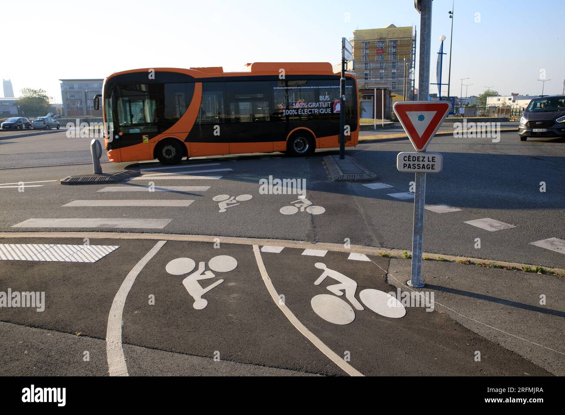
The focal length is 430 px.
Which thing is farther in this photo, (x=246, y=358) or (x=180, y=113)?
(x=180, y=113)

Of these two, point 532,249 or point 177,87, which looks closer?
point 532,249

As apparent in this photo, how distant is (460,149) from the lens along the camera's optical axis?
19219mm

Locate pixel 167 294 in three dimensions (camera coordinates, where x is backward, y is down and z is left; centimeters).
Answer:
(-525, 107, 141)

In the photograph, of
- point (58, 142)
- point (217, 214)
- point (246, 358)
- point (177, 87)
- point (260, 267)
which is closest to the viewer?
point (246, 358)

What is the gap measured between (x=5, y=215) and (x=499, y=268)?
9.68 metres

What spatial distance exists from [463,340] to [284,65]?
14708 mm

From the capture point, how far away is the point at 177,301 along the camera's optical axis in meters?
5.05

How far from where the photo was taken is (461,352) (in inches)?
154

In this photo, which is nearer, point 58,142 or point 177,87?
point 177,87

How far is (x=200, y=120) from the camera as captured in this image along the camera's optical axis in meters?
16.1

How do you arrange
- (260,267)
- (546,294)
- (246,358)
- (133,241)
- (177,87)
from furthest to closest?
1. (177,87)
2. (133,241)
3. (260,267)
4. (546,294)
5. (246,358)

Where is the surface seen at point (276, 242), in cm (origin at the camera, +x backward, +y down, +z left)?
(-728, 59, 10)

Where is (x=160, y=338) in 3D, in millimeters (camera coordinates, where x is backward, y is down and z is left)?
(-4207, 1286, 1201)

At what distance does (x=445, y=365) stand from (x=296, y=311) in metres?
1.66

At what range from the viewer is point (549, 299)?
4.95 meters

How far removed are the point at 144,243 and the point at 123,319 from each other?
9.03 feet

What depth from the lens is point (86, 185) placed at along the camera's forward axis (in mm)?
12227

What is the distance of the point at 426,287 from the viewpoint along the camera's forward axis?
5.34m

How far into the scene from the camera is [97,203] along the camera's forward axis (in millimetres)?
10086

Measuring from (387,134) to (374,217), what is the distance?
20.5 m

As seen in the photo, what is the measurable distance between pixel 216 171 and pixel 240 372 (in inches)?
444
